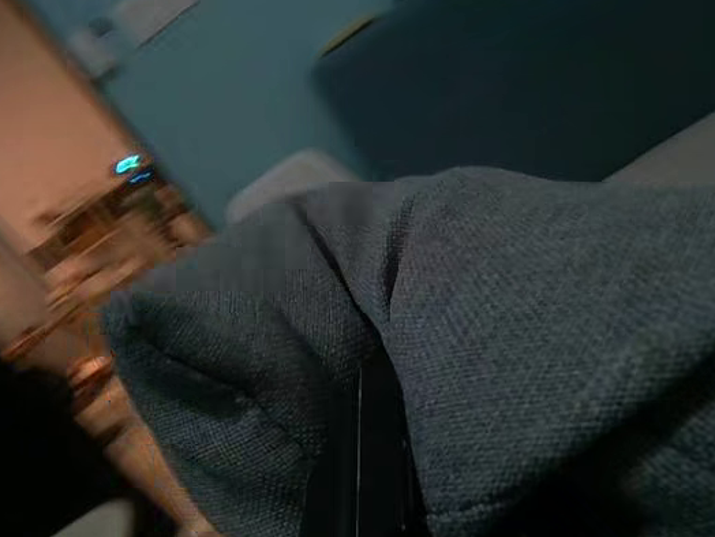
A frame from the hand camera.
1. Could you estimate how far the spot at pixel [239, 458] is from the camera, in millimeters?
roughly 91 mm
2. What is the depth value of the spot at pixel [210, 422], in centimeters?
roughly 9.3 cm
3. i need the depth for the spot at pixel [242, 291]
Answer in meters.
roughly 0.104 m
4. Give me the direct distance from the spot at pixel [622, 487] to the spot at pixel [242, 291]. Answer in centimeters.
roughly 7.0 cm
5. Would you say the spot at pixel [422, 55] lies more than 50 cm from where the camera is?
yep
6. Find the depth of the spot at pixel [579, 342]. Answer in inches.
roughly 2.4 in
